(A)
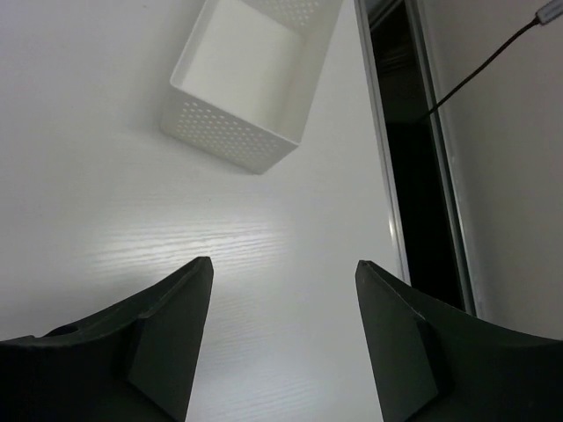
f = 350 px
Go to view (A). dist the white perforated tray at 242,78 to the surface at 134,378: 38.2 centimeters
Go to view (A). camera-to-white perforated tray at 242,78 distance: 40.1 centimeters
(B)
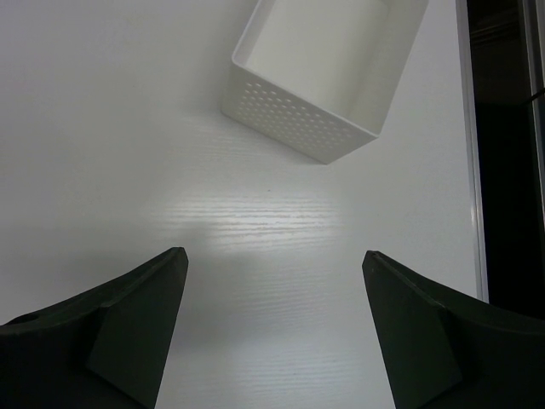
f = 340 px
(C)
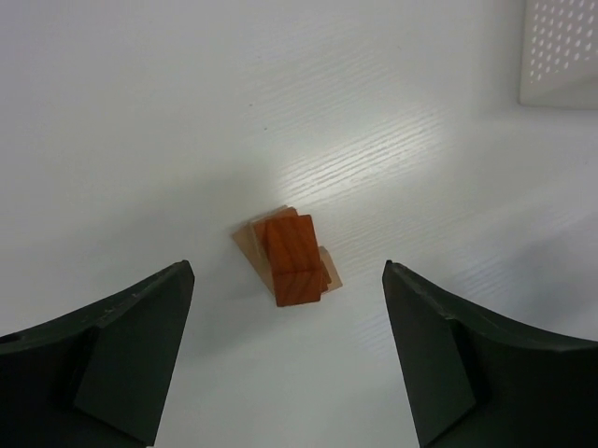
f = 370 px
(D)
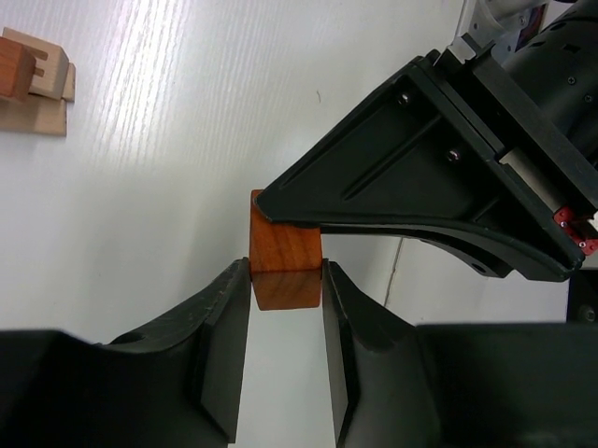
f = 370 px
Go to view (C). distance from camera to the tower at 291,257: 24.4 centimeters
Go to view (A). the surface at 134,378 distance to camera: 7.3 centimeters
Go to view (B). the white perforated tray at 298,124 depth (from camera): 27.0 centimeters
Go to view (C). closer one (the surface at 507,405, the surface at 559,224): The surface at 507,405
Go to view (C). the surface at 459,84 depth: 31.6 centimeters
